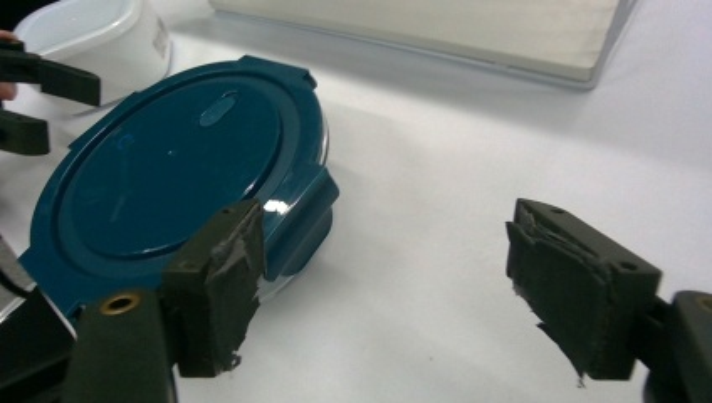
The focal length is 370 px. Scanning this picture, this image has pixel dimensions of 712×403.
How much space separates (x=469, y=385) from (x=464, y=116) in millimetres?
162

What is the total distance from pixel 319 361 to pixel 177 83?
0.173 meters

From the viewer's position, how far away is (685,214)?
0.174 metres

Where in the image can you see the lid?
(177, 168)

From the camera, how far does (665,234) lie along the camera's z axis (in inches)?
6.70

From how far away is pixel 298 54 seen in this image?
326 millimetres

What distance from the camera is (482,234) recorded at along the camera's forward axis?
19.1cm

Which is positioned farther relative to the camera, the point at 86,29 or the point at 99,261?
the point at 86,29

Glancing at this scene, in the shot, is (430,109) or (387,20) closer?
(430,109)

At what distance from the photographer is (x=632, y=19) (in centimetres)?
25.6

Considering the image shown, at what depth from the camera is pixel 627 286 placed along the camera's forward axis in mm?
66

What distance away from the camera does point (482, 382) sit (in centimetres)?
15.3

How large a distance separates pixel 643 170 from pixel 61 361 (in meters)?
0.327

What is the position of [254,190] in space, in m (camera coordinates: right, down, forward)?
(-0.042, -0.005, 0.153)

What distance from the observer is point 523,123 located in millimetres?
225

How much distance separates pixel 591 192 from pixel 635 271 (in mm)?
145

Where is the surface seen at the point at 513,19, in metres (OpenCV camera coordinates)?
(0.116, -0.134, 0.265)
